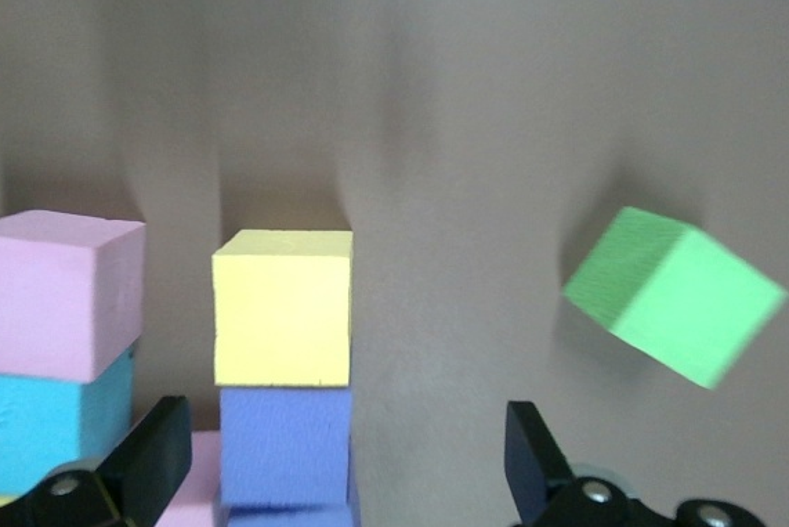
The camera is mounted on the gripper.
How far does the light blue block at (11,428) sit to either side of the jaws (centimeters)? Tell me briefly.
15.7 cm left, approximately.
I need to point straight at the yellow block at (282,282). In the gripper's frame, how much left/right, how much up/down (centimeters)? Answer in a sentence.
It's 3.2 cm left and 3.2 cm up in the gripper's frame.
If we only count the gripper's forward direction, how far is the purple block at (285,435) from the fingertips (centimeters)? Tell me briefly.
7.2 cm more.
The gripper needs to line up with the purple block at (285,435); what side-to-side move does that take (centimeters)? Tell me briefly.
It comes to 3.4 cm left.
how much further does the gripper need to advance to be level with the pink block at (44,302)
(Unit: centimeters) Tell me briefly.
Something like 6.8 cm.
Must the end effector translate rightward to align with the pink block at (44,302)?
no
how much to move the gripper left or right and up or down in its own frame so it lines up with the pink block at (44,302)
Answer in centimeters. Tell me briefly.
Move 13.6 cm left and 2.3 cm up.
